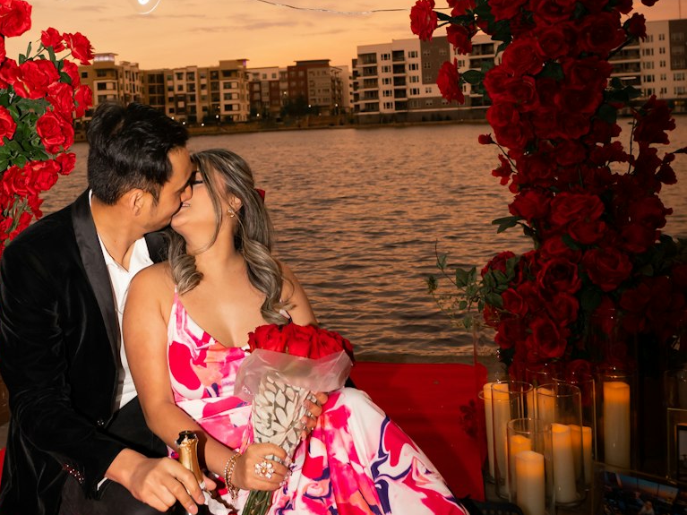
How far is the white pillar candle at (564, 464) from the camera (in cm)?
336.3
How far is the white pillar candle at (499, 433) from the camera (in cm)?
334.0
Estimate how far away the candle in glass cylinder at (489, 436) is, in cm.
342.0
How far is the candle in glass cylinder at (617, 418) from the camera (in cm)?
340.2
